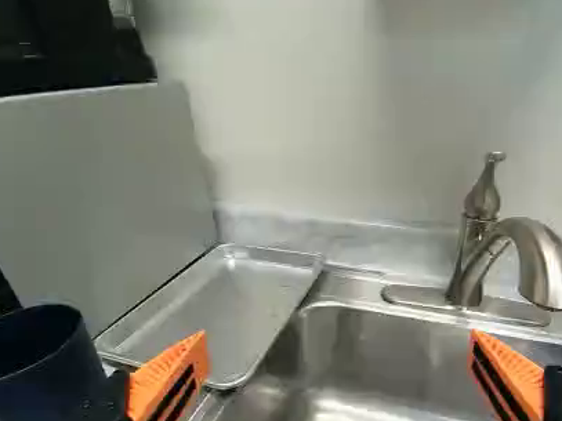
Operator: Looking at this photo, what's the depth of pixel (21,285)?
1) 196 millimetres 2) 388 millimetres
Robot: 2
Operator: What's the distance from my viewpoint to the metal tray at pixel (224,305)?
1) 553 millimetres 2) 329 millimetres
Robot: 1
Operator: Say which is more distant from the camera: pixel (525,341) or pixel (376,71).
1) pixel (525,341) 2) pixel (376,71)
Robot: 2
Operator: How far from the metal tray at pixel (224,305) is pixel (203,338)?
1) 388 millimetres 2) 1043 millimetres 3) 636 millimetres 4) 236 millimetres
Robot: 1
